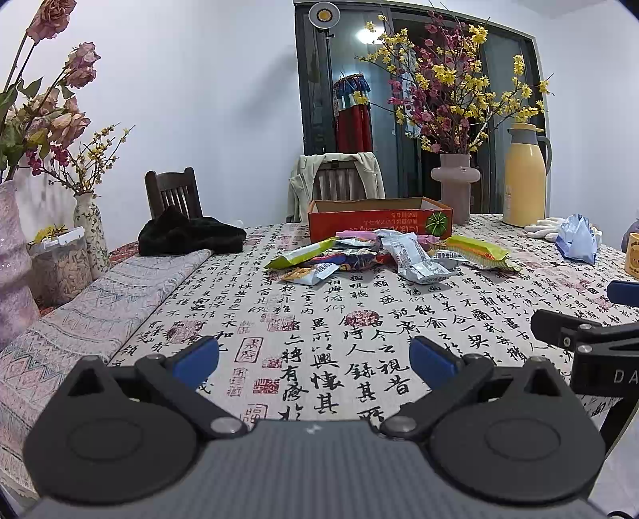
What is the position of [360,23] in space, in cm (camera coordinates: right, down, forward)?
(36.3, -194.4, 180.3)

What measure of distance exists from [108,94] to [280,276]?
32.50 inches

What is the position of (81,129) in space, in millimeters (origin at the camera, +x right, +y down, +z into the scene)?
(-352, -205, 311)

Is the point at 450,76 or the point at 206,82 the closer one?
the point at 450,76

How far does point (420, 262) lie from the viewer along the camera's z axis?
1.424ft

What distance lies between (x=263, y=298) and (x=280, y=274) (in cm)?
8.9

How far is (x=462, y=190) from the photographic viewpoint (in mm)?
740

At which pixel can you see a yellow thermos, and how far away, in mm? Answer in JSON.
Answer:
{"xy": [525, 180], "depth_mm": 661}

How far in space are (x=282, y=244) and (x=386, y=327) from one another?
0.399 meters

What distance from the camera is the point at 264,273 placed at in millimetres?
500

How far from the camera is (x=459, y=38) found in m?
0.564

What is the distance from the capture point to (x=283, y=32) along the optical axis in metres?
1.742

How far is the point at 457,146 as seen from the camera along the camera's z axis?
72.2 cm

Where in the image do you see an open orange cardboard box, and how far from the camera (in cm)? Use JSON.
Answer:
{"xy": [380, 218], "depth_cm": 61.6}

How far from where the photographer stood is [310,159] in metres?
1.528

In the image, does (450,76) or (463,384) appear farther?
(450,76)

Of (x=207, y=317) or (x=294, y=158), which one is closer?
(x=207, y=317)

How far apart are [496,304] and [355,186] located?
133.5cm

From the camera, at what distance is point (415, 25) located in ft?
5.987
